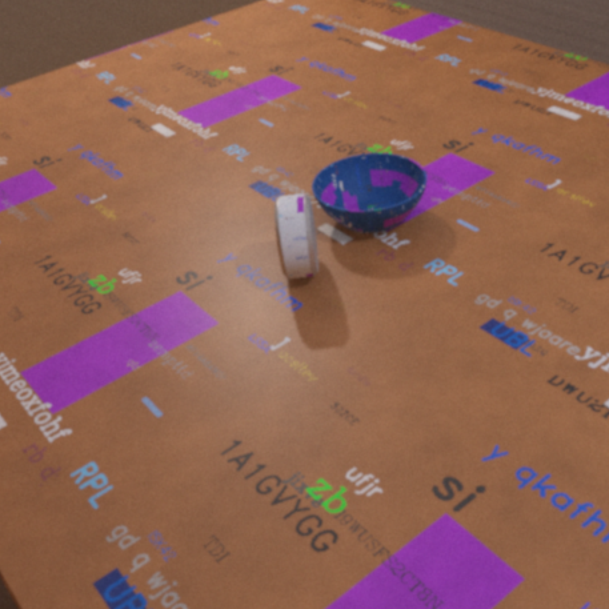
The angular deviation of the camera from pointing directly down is 53 deg.
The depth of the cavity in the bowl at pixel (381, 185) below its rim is 0.045 meters.
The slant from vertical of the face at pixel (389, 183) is 38 deg.
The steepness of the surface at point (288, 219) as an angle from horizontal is 32 deg.
